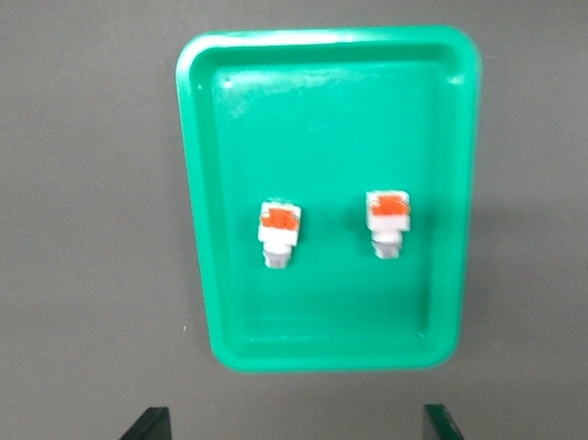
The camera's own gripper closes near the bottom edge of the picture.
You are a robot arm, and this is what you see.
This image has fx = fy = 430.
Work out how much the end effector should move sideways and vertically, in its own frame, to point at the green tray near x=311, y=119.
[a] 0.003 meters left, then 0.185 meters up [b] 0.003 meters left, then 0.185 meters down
[a] 0.003 meters left, then 0.185 meters up
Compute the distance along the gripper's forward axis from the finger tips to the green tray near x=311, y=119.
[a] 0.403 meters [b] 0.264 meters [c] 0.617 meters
[b] 0.264 meters
